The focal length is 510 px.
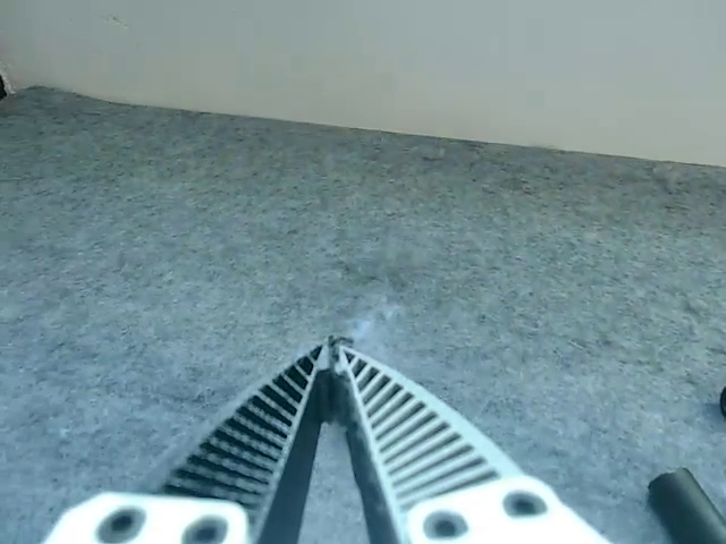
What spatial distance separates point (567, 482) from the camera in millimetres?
218

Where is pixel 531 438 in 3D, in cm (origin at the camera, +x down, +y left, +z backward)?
(7.6, -7.7, -23.3)

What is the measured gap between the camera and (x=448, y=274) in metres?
0.315

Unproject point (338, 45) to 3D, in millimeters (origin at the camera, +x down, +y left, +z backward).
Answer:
(-185, 20, -420)

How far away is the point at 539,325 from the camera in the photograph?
0.284 meters

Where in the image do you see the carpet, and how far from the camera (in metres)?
(455,228), 0.350 metres

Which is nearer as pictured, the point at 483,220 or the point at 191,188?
the point at 483,220

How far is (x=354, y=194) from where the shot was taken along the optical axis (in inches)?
15.00

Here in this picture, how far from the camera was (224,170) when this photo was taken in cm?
40.6

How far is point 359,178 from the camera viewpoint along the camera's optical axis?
397 mm

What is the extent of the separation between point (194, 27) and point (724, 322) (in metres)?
0.446

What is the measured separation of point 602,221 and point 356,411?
0.306 meters

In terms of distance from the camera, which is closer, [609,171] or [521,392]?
[521,392]

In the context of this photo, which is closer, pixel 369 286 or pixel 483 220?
pixel 369 286

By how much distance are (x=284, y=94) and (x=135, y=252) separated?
0.207 m

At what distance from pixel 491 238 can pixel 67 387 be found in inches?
10.26

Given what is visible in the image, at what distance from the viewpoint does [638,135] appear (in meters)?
0.410

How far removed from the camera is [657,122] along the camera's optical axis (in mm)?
401
